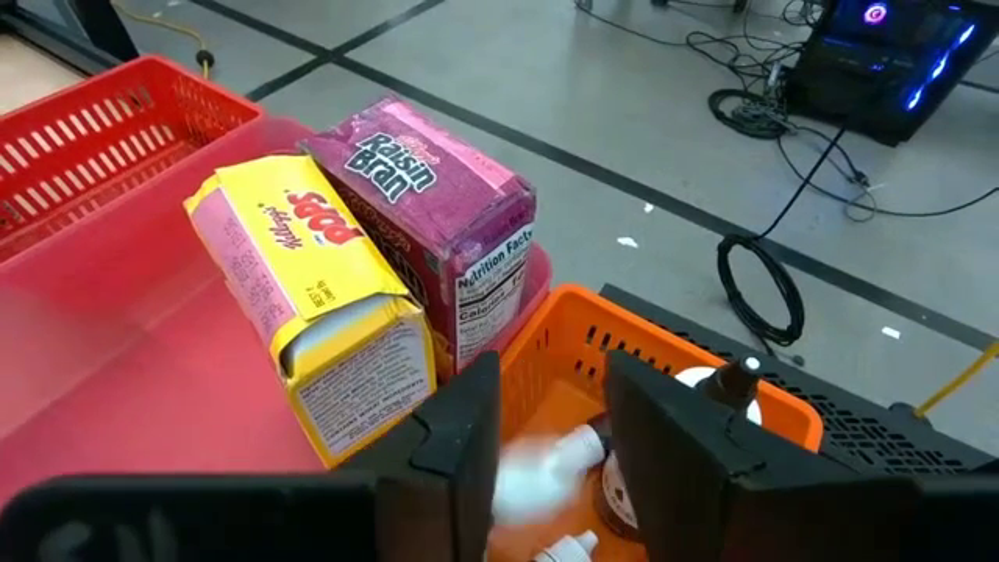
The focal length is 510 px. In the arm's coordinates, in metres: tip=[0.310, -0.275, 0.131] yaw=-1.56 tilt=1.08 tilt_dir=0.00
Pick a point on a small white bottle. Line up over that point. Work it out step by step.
Small white bottle: at (537, 467)
Spot straight below the gripper: (526, 534)
Gap right in the image ≈ 0.005 m
Gap up in the image ≈ 0.025 m
Image right, in the arm's axes = (cos(yaw), sin(yaw)) = (cos(-1.56), sin(-1.56)) = (0.011, -1.000)
Image up, in the arm's axes = (-sin(yaw), cos(yaw)) = (1.000, 0.011)
Move = gap right * image right + gap up * image up = 0.005 * (0.011, -1.000) + 0.025 * (1.000, 0.011) = (0.025, -0.005) m
New position = tip + move = (0.310, -0.275) + (0.025, -0.005) = (0.335, -0.280) m
Length of the move = sqrt(0.025^2 + (-0.005)^2) = 0.025 m
Lined up before moving (within 0.02 m)? 0.025 >= 0.02, so no
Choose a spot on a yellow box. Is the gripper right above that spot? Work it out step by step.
Yellow box: at (320, 297)
Spot straight below the gripper: (526, 534)
Gap right in the image ≈ -0.054 m
Gap up in the image ≈ 0.018 m
Image right, in the arm's axes = (cos(yaw), sin(yaw)) = (cos(-1.56), sin(-1.56)) = (0.011, -1.000)
Image up, in the arm's axes = (-sin(yaw), cos(yaw)) = (1.000, 0.011)
Move = gap right * image right + gap up * image up = -0.054 * (0.011, -1.000) + 0.018 * (1.000, 0.011) = (0.017, 0.054) m
New position = tip + move = (0.310, -0.275) + (0.017, 0.054) = (0.327, -0.221) m
Length of the move = sqrt(0.017^2 + 0.054^2) = 0.057 m
Lined up (within 0.02 m)? 0.057 >= 0.02, so no
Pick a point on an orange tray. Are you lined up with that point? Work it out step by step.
Orange tray: at (584, 333)
Spot straight below the gripper: (526, 534)
Gap right in the image ≈ 0.026 m
Gap up in the image ≈ 0.074 m
Image right, in the arm's axes = (cos(yaw), sin(yaw)) = (cos(-1.56), sin(-1.56)) = (0.011, -1.000)
Image up, in the arm's axes = (-sin(yaw), cos(yaw)) = (1.000, 0.011)
Move = gap right * image right + gap up * image up = 0.026 * (0.011, -1.000) + 0.074 * (1.000, 0.011) = (0.074, -0.025) m
New position = tip + move = (0.310, -0.275) + (0.074, -0.025) = (0.384, -0.300) m
Length of the move = sqrt(0.074^2 + (-0.025)^2) = 0.078 m
Lined up (within 0.02 m)? 0.078 >= 0.02, so no
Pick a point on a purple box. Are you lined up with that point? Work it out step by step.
Purple box: at (445, 211)
Spot straight below the gripper: (526, 534)
Gap right in the image ≈ -0.027 m
Gap up in the image ≈ 0.054 m
Image right, in the arm's axes = (cos(yaw), sin(yaw)) = (cos(-1.56), sin(-1.56)) = (0.011, -1.000)
Image up, in the arm's axes = (-sin(yaw), cos(yaw)) = (1.000, 0.011)
Move = gap right * image right + gap up * image up = -0.027 * (0.011, -1.000) + 0.054 * (1.000, 0.011) = (0.054, 0.028) m
New position = tip + move = (0.310, -0.275) + (0.054, 0.028) = (0.364, -0.247) m
Length of the move = sqrt(0.054^2 + 0.028^2) = 0.061 m
Lined up (within 0.02 m)? 0.061 >= 0.02, so no
